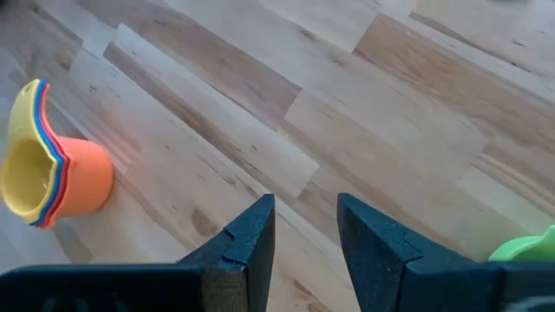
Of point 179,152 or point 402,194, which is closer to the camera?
point 402,194

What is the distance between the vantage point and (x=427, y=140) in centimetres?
20.5

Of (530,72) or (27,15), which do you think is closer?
(530,72)

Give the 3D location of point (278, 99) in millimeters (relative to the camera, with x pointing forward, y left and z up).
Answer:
(245, 3, 50)

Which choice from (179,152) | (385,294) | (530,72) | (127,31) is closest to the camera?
(385,294)

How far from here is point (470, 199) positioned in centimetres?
19.4

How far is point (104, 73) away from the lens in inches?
12.54

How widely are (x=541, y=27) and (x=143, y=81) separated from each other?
34.0cm

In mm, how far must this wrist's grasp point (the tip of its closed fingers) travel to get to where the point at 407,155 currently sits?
130

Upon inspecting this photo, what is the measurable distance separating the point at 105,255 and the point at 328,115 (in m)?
0.277

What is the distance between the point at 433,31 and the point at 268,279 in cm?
21.3

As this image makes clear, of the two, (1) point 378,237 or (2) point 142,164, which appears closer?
(1) point 378,237

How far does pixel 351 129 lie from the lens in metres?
0.223

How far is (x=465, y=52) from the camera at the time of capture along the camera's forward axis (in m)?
0.200

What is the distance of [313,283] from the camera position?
0.226 metres

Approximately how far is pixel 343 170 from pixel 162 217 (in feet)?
0.601

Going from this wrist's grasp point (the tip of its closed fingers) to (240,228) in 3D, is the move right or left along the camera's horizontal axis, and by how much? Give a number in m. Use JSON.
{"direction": "left", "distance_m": 0.022}

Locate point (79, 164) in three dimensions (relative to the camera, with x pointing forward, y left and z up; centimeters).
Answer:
(26.2, 19.1, -0.7)

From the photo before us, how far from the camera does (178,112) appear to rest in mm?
280

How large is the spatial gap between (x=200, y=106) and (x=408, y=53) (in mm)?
187

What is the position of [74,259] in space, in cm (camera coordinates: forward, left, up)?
(31.5, 23.7, -11.7)

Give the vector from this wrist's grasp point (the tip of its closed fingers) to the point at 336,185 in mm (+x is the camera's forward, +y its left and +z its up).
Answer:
(115, -32, -4)

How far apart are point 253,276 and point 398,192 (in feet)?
0.566

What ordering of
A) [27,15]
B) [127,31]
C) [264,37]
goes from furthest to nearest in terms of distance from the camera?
[27,15] > [127,31] > [264,37]

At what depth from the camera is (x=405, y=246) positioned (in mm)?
65

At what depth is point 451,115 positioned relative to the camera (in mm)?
201

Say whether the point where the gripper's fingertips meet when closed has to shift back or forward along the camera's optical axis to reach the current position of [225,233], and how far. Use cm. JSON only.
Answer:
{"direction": "back", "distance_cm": 3.7}
